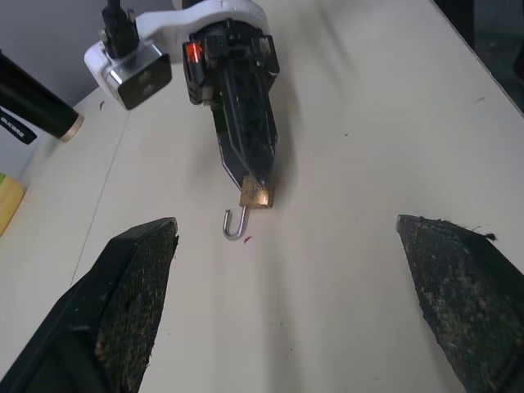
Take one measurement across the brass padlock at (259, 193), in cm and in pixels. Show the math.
Actual size: about 2.2 cm
Endpoints: (242, 191), (273, 196)
Size in pixels = sqrt((273 - 242)^2 + (196 - 191)^2) = 31 px
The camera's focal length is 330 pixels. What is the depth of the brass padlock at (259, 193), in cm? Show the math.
Distance from the camera = focal length * actual size / size in pixels = 330 * 2.2 / 31 = 23.4 cm
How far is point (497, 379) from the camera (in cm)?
6.1
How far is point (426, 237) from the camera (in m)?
0.09
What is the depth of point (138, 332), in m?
0.07
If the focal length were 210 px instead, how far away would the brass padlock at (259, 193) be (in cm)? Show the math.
Distance from the camera = focal length * actual size / size in pixels = 210 * 2.2 / 31 = 14.9 cm
